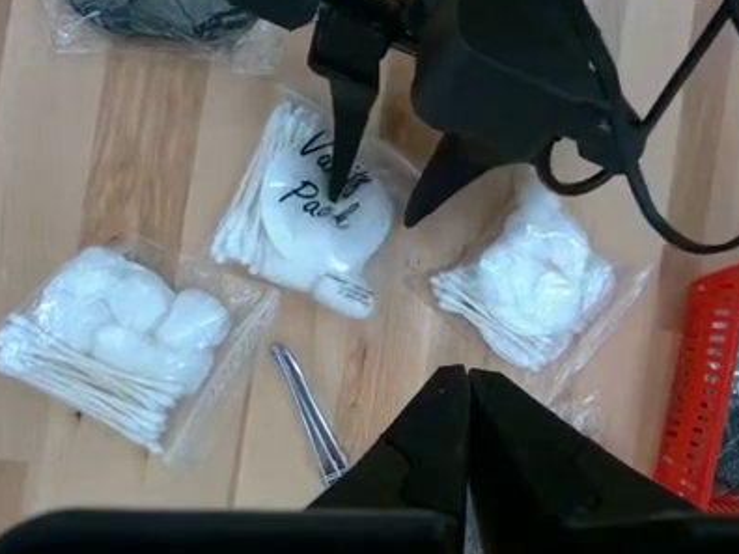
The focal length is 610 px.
Measured in 3D, the distance from the spot at pixel [637, 295] to the spot at pixel [292, 275] is 196 mm.
Going straight from the spot at pixel [648, 401] to the spot at pixel [715, 469] covers 49 mm.
Checking the spot at pixel [637, 295] against the spot at pixel [23, 456], the farther from the camera turns out to be the spot at pixel [637, 295].
The z-distance from the camera to the spot at pixel [558, 381] is 331 mm.
Relative to the camera, the spot at pixel [648, 401] sits at a depth of 340 mm.
